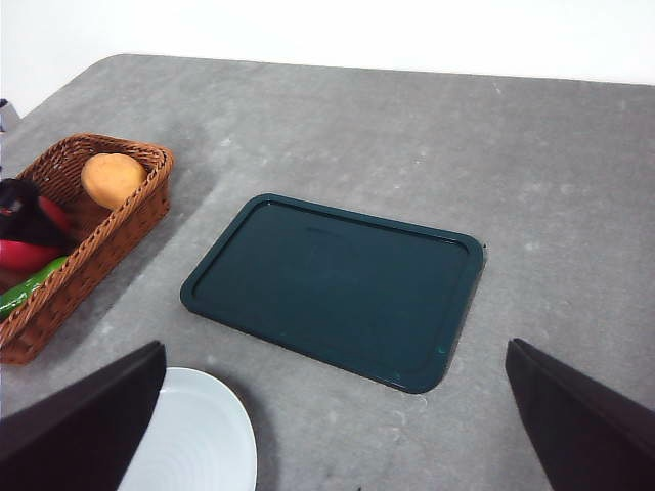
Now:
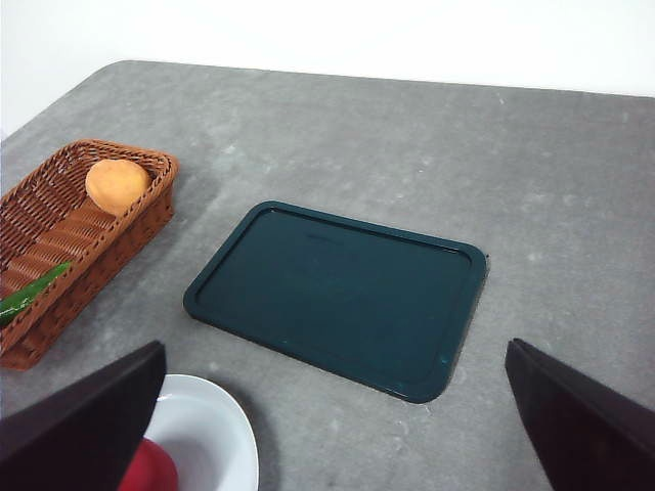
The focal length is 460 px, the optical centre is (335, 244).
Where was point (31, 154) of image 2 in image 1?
[26, 150]
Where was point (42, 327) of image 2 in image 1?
[39, 322]
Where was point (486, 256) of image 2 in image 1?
[483, 246]
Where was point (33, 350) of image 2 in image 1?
[30, 345]
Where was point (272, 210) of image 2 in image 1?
[269, 203]
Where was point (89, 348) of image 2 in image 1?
[87, 342]
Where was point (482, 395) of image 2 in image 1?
[480, 385]
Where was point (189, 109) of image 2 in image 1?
[185, 103]
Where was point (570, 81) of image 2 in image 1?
[568, 69]
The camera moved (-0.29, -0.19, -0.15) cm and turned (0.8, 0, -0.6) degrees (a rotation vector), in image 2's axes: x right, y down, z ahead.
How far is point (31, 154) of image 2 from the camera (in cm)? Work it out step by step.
Same point in image 1: (26, 150)
Lens distortion: small
Corrected for the turn = (26, 150) rotated by (-0.8, 0, 0.6) degrees = (28, 153)
Parallax in x = 28 − 31 = -3 px, too small to triangulate
Depth by eye ≈ 72.0 cm
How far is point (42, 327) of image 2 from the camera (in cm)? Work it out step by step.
Same point in image 1: (39, 322)
Lens distortion: small
Corrected for the turn = (39, 322) rotated by (-0.8, 0, 0.6) degrees = (37, 326)
Parallax in x = 37 − 42 = -5 px, too small to triangulate
Depth by eye ≈ 43.5 cm
